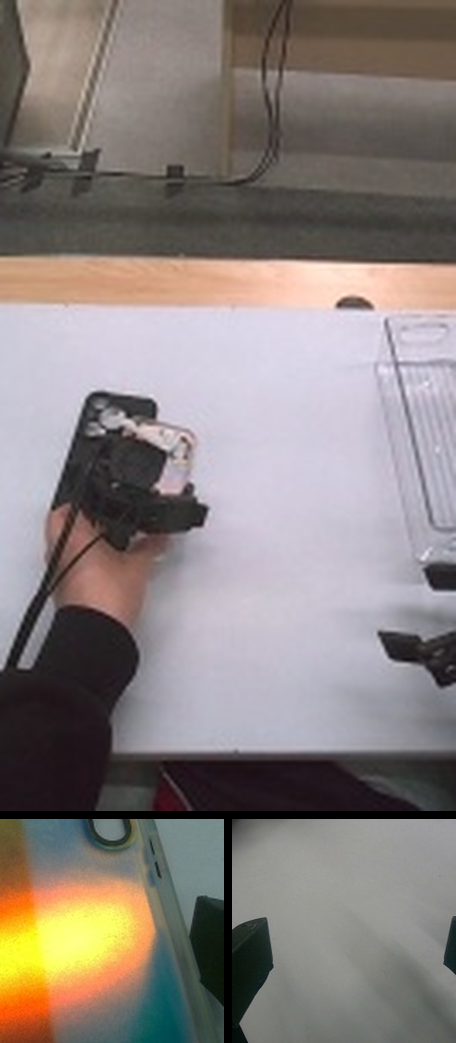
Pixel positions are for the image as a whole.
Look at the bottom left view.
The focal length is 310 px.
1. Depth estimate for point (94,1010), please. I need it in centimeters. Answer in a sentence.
From the lens, point (94,1010) is about 8.5 centimeters away.
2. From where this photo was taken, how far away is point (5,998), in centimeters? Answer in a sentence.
In this image, the depth of point (5,998) is roughly 8.0 centimeters.
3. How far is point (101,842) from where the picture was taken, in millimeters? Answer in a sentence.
Along the camera's viewing axis, point (101,842) is 98 millimeters out.
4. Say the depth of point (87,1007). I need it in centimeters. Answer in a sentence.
From the viewpoint of this photo, point (87,1007) is 8.5 centimeters away.
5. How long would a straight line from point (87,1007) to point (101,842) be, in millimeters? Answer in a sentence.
The distance from point (87,1007) to point (101,842) is 50 millimeters.
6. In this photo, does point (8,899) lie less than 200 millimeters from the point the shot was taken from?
Yes.
